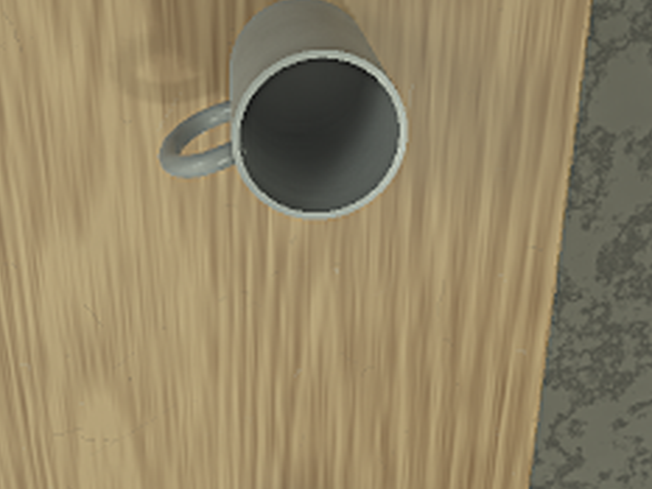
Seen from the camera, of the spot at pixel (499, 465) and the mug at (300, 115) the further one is the spot at pixel (499, 465).
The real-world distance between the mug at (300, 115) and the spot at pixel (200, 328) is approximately 0.134 m.
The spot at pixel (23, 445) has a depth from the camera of 0.580 m.
